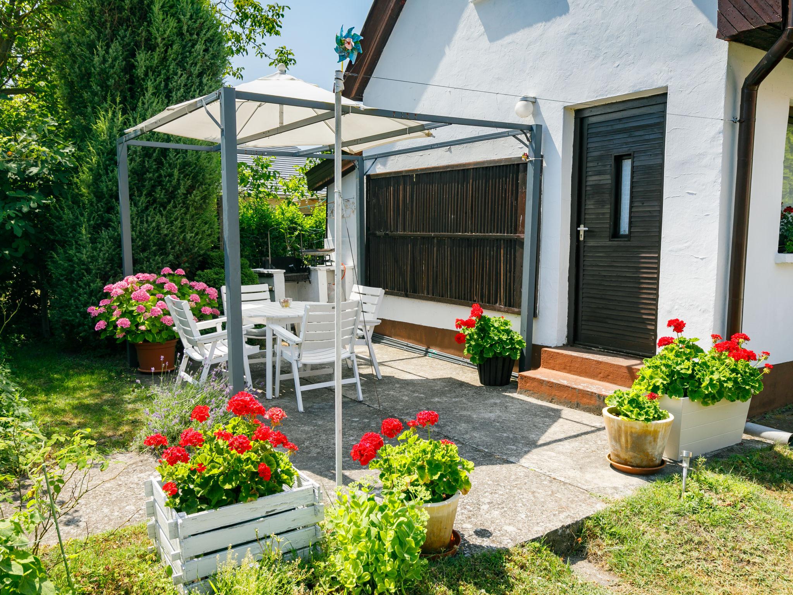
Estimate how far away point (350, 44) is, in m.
2.973
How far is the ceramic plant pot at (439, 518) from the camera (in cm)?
293.8
